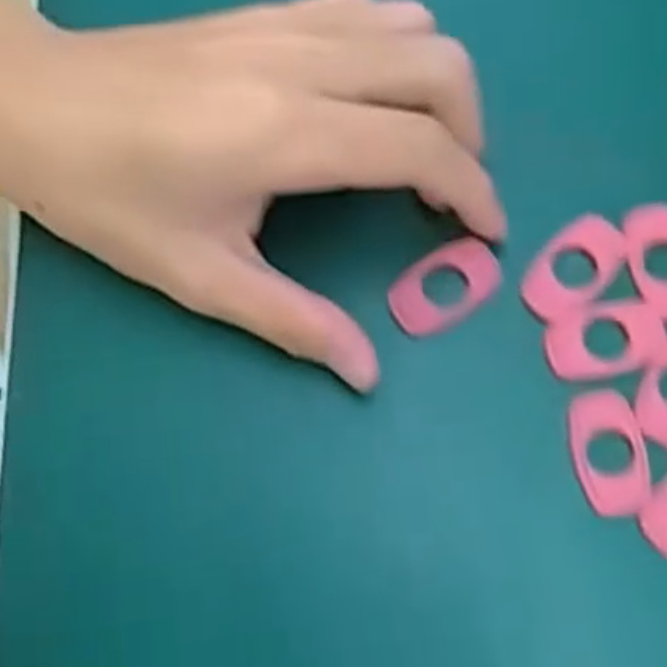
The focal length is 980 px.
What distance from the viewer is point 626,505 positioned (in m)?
0.253

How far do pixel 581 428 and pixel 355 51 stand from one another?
11.3 cm

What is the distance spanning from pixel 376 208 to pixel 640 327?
0.081 m

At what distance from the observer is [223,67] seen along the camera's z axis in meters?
0.240

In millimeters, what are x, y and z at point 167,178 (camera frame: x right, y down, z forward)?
(-39, -37, 240)

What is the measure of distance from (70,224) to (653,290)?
0.513 feet

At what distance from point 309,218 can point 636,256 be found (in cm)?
9.2

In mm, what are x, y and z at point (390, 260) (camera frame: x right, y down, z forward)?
(17, -21, 286)

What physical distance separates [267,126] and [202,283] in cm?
4.7

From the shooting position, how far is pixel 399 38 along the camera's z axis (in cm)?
24.7

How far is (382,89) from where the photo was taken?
242 mm

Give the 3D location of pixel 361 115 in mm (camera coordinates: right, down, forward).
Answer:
(7, -52, 239)

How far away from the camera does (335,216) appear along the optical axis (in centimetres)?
28.3

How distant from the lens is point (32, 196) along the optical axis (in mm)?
251

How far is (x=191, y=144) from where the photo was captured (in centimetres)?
23.4

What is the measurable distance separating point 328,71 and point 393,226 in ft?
0.185

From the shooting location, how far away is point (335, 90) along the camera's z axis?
0.241 meters

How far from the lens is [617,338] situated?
26.5 centimetres
